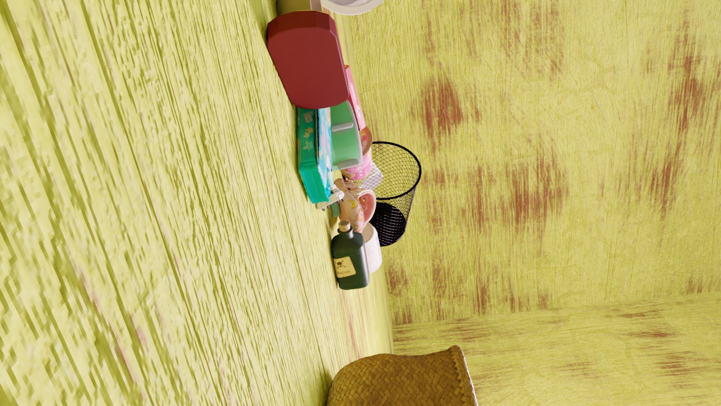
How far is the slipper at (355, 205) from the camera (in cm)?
106.1
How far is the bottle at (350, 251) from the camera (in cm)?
96.2
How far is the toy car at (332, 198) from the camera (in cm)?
88.3
